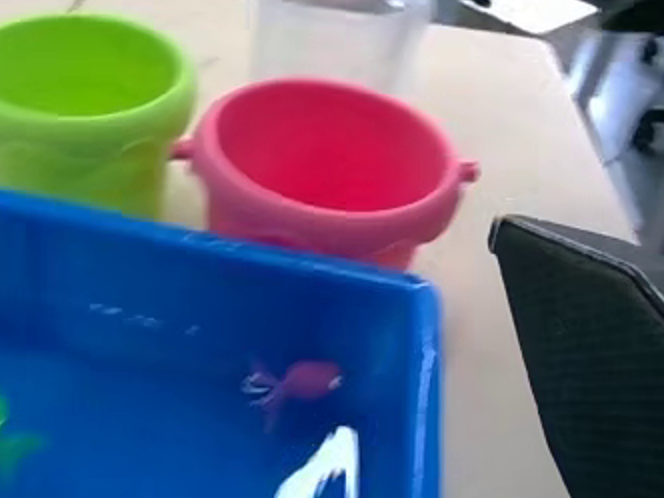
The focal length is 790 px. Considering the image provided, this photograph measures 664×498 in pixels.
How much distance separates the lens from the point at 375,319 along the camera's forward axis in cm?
31.5

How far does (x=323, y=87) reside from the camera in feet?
1.276

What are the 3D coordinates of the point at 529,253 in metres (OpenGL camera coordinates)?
(0.023, 0.000, -0.097)

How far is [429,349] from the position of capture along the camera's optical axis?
289 millimetres

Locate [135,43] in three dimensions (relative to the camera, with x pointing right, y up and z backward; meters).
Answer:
(-0.107, 0.112, -0.410)

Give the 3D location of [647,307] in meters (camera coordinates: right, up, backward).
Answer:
(0.028, -0.005, -0.076)

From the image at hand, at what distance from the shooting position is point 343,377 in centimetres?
32.8

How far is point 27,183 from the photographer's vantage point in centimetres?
34.9

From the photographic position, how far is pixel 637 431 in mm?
76

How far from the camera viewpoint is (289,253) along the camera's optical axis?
0.313m

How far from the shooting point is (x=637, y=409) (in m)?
0.076

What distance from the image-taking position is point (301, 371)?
0.331 m

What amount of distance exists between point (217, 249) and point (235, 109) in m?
0.088
